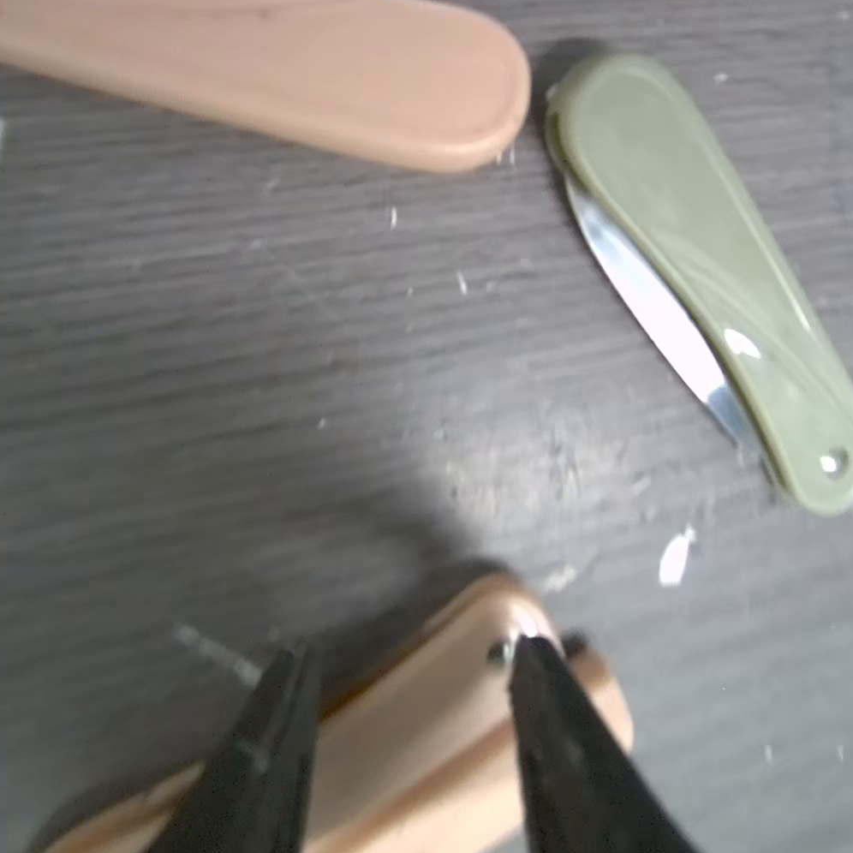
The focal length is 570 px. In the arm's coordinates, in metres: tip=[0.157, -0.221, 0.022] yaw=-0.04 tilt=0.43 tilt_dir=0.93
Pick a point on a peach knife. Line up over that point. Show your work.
Peach knife: pixel (397, 754)
Going straight down, the gripper lands at: (392, 639)
Gap right in the picture ≈ 0.000 m
Gap up in the picture ≈ -0.015 m
Picture right, in the arm's axes = (cos(yaw), sin(yaw)) = (cos(-0.04), sin(-0.04)) = (0.999, -0.040)
Picture up, in the arm's axes = (-sin(yaw), cos(yaw)) = (0.040, 0.999)
Move = gap right * picture right + gap up * picture up = 0.000 * (0.999, -0.040) + (-0.015) * (0.040, 0.999) = (-0.001, -0.015) m
Target = tip + move = (0.157, -0.221) + (-0.001, -0.015) = (0.156, -0.236) m
Distance to move = sqrt((-0.001)^2 + (-0.015)^2) = 0.015 m
Lined up to begin with (within 0.02 m)? 0.015 < 0.02, so yes
